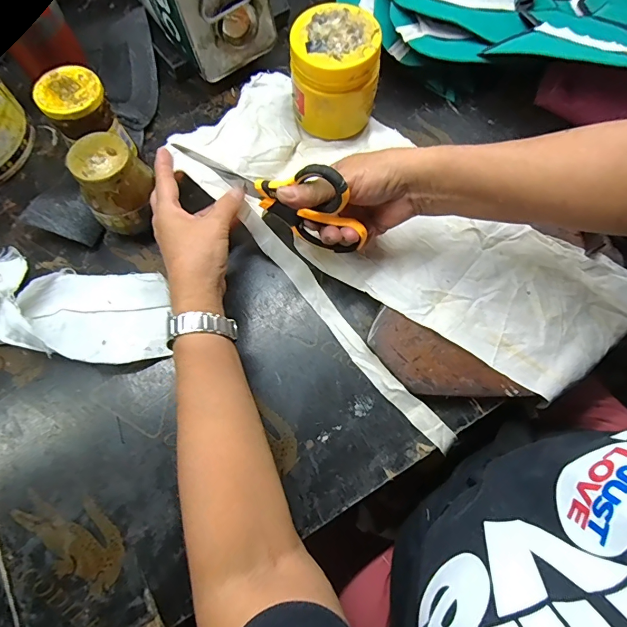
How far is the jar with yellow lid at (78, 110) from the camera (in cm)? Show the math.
Opposite edges: (34, 83), (138, 155)
True size across the line of sight ≈ 13.1 cm
Size in pixels = √((138 − 34)² + (155 − 83)²) = 126 px
Focal length ≈ 390 px
Depth = focal length × true size / size in pixels = 390 × 13.1 / 126 = 40.5 cm
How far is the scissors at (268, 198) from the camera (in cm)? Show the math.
Opposite edges: (172, 144), (365, 243)
True size across the line of sight ≈ 19.8 cm
Size in pixels = √((365 − 172)² + (243 − 144)²) = 217 px
Depth = focal length × true size / size in pixels = 390 × 19.8 / 217 = 35.6 cm
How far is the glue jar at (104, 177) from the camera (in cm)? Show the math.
Opposite edges: (86, 135), (145, 231)
True size across the line of sight ≈ 11.3 cm
Size in pixels = √((145 − 86)² + (231 − 135)²) = 113 px
Depth = focal length × true size / size in pixels = 390 × 11.3 / 113 = 39.0 cm
